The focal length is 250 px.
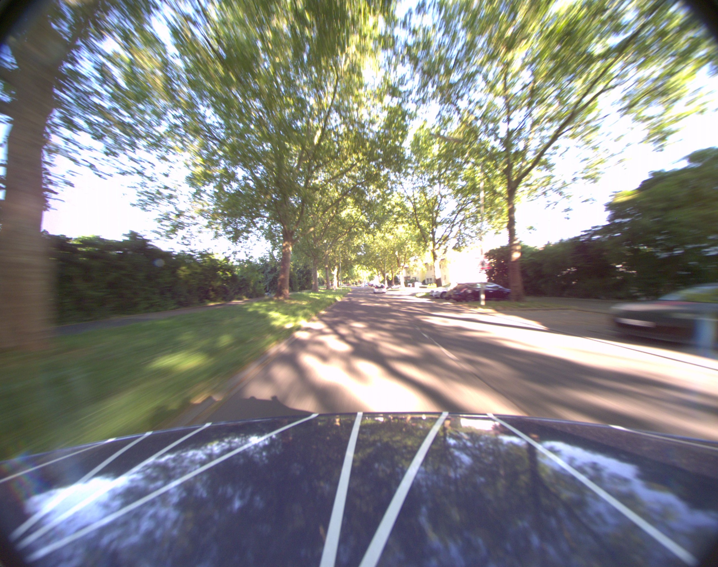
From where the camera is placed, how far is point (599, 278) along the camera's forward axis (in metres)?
16.9

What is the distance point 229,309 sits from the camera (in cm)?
1433

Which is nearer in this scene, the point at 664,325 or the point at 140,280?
the point at 664,325

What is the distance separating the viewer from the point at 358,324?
985cm

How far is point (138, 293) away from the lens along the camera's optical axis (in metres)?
13.3

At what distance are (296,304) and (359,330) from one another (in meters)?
9.73

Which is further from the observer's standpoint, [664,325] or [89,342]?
[89,342]

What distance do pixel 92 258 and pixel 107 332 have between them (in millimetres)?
7754

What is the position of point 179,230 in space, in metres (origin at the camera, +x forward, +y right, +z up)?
(16.23, -11.64, 3.60)

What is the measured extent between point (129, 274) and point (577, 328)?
19838mm

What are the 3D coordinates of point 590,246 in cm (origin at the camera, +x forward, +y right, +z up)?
(1625, 1480, 255)

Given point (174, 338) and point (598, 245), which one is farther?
point (598, 245)

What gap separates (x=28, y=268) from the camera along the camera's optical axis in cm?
462

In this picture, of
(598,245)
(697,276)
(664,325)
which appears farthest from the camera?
(598,245)

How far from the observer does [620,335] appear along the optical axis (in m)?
5.99

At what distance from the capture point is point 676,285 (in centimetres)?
1254

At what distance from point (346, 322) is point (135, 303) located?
11.2 metres

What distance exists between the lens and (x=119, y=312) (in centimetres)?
1281

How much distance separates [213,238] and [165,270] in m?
4.09

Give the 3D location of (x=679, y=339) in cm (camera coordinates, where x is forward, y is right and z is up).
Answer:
(512, 647, -108)

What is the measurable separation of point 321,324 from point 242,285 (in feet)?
58.7

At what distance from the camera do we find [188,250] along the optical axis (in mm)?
17446

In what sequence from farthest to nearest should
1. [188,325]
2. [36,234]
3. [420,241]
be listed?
[420,241] → [188,325] → [36,234]
